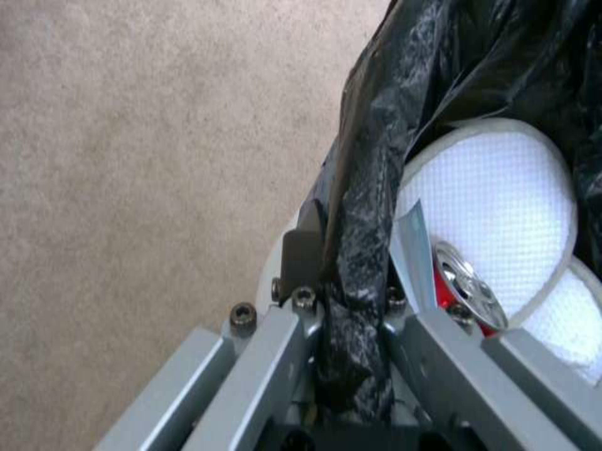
Determine whether the point at column 229, row 47 is positioned at a distance of less than 30 centimeters from the camera. No.
Is the camera more than 20 centimeters away from the point at column 61, row 54? Yes.
Tell me the distance from the viewpoint to the point at column 330, row 104. (Unit: centimetres) No need to be exact. Reply in plain English. The camera is 67 centimeters from the point at column 330, row 104.
Can you tell how far the point at column 430, row 334 is from the camera (centimetres)? No need to be exact. Reply in plain English. 8 centimeters from the camera.
